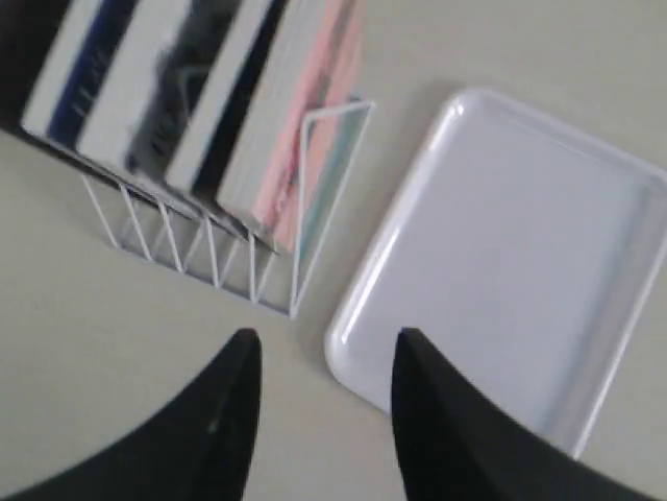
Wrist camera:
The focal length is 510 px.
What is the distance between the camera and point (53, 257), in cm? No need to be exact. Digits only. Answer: 43
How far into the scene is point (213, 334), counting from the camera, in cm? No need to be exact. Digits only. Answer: 41
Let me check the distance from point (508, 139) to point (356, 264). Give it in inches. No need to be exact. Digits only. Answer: 6
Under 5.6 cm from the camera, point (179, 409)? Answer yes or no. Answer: no
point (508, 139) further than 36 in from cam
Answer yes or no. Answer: no
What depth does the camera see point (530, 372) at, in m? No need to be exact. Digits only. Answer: 0.39
